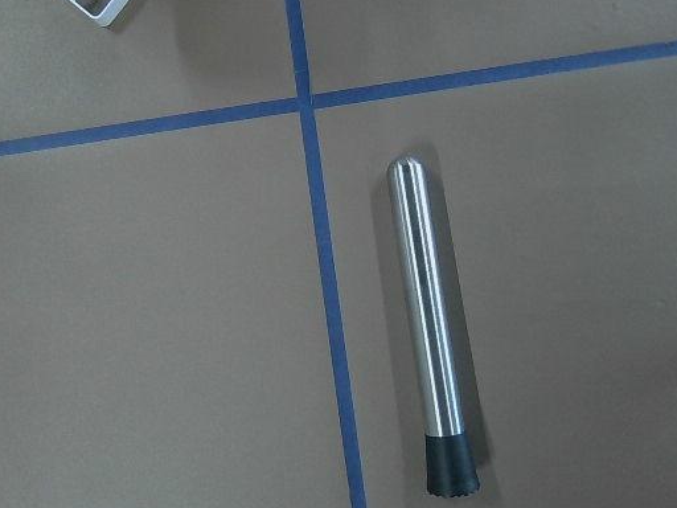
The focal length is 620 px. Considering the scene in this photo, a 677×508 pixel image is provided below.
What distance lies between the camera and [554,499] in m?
0.391

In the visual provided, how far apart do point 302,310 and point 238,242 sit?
0.061m

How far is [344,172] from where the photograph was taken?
40.3cm

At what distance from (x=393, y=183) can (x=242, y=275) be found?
11.5 centimetres

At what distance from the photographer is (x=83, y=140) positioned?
0.412 metres

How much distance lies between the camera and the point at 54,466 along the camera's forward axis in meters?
0.408

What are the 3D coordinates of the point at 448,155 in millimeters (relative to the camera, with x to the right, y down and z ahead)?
(71, -64, 399)

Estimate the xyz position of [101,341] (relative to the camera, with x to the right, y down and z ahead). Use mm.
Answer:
(-159, 59, 409)

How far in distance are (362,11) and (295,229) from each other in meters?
0.151

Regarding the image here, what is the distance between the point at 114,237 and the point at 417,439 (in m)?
0.239

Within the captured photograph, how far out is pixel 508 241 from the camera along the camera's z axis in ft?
1.300

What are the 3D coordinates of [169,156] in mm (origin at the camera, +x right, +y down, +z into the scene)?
(-113, -65, 409)

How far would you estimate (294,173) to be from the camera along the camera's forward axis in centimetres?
40.4

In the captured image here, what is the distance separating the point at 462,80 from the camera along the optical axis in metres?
0.400

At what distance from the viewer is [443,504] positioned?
1.295 ft

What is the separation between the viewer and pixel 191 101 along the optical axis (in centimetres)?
40.9

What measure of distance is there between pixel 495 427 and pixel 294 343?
13.9 cm

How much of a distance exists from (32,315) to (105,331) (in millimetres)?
52
